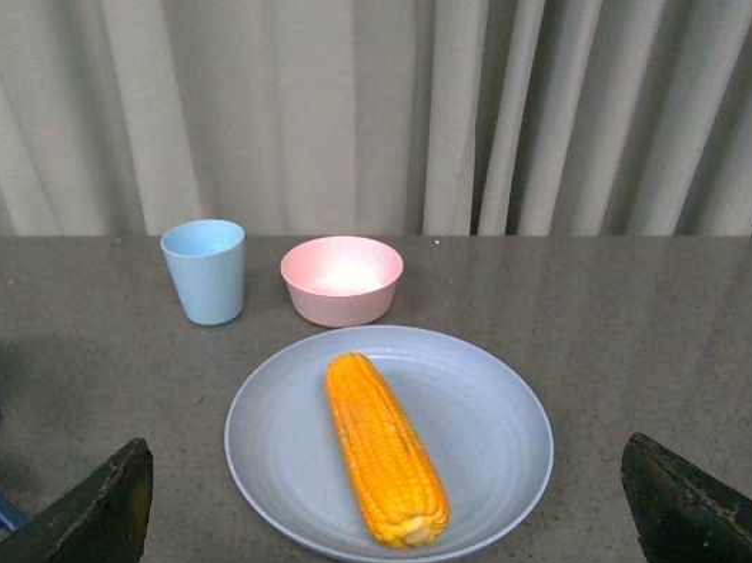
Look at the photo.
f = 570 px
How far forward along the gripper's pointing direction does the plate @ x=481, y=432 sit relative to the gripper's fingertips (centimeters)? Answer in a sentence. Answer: The axial distance from the jaws to the plate @ x=481, y=432 is 25.0 centimeters.
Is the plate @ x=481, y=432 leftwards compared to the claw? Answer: No
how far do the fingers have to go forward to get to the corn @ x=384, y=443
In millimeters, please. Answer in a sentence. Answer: Along the gripper's pointing direction, the corn @ x=384, y=443 lies ahead of the fingertips by 200 millimeters.
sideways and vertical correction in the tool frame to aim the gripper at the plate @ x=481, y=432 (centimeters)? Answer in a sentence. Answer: To center the plate @ x=481, y=432 on the tool axis, the gripper moves 9.7 centimeters to the right and 21.1 centimeters down.
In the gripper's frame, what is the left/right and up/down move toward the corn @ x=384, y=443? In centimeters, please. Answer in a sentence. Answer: To line the gripper up with the corn @ x=384, y=443 in its own frame, it should move 2.1 centimeters to the right and 17.7 centimeters down.
